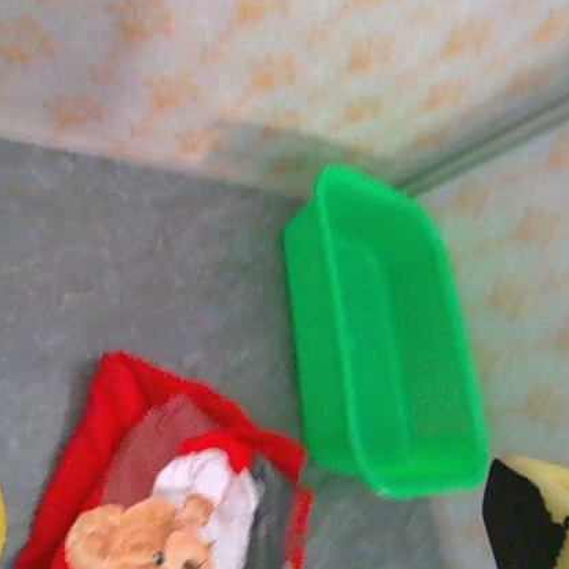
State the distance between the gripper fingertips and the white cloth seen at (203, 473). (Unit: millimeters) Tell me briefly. 373 mm, roughly.
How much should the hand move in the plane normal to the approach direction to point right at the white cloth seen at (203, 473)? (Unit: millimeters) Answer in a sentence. Move 31 mm left and 262 mm down.
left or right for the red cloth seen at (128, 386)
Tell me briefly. Should be left.
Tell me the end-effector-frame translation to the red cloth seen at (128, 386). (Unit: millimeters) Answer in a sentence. The gripper should go 91 mm left, 193 mm down and 289 mm forward.
